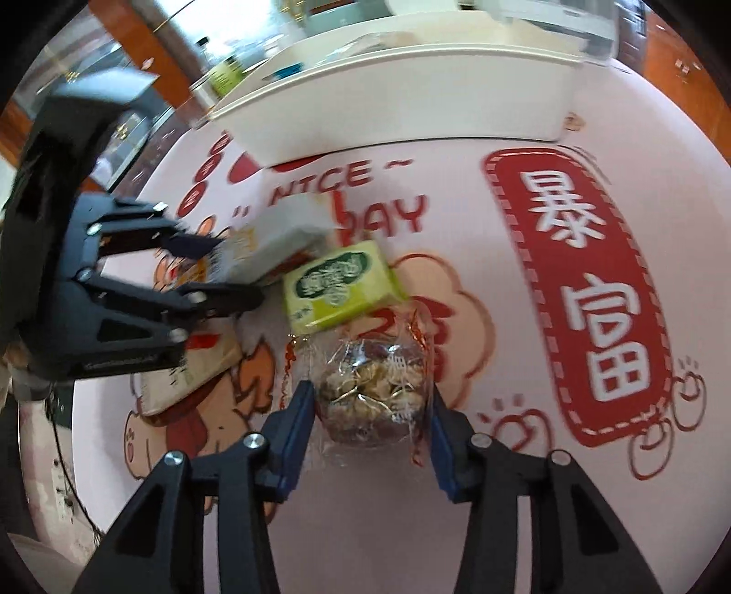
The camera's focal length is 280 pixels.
depth of pixel (x=399, y=194)
Give it in centimetres. Answer in a sentence.
The distance from the camera to pixel (x=399, y=194) is 18.2 cm.
Which one is closer up, pixel (x=302, y=162) or pixel (x=384, y=525)? Answer in a sentence.
Between pixel (x=302, y=162) and pixel (x=384, y=525), the one that comes first in depth is pixel (x=384, y=525).
Which lies at a shorter distance from the camera: the green packet at (x=341, y=286) or pixel (x=246, y=186)? Answer in a sentence.
Looking at the green packet at (x=341, y=286) and pixel (x=246, y=186), what sits nearer the lens is the green packet at (x=341, y=286).
Judging by depth only, is pixel (x=495, y=156) nearer to the viewer than pixel (x=326, y=462)? Write 1 for yes and 0 for no.
0
Taking depth into account, what's the distance between pixel (x=495, y=156) and the green packet at (x=341, y=286) in centimetres? Answer in a sentence.
Taking depth into account, pixel (x=495, y=156) and the green packet at (x=341, y=286) are 15.6 cm apart.
how far away is the pink tablecloth at (x=426, y=533) from the camera in this shot
Give it in centimetres. Answer in a sentence.
The pink tablecloth at (x=426, y=533) sits 10.3 cm from the camera.
Work out how far pixel (x=485, y=426) is from the camera's viewpoint. Give it in centimetres. Answer in a sentence.
From the look of it, pixel (x=485, y=426) is 11.6 cm from the camera.
